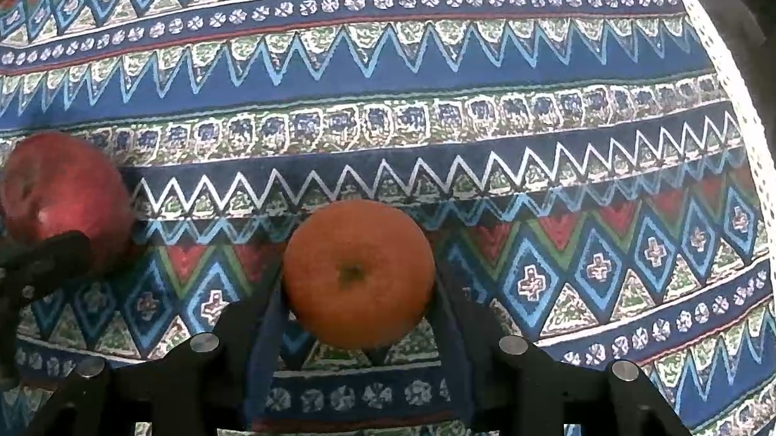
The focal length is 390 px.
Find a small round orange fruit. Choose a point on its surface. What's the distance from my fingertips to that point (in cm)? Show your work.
Where the fingertips would meet: pixel (360, 280), depth: about 12.9 cm
Small round orange fruit: pixel (358, 265), depth: about 9.1 cm
Ahead = object depth - fingertip depth = 9.1 - 12.9 = -3.8 cm
Right of the fingertips: about -0.1 cm
Down from the fingertips: about -1.5 cm
Total distance = sqrt(ahead^2 + right^2 + down^2) = sqrt((-3.8)^2 + (-0.1)^2 + (-1.5)^2) = 4.1 cm
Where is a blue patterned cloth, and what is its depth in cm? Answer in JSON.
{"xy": [526, 82], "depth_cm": 19.7}
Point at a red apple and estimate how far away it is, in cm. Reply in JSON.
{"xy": [59, 185], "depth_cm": 12.6}
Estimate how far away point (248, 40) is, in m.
0.21
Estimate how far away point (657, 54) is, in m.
0.19
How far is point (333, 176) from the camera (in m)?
0.19
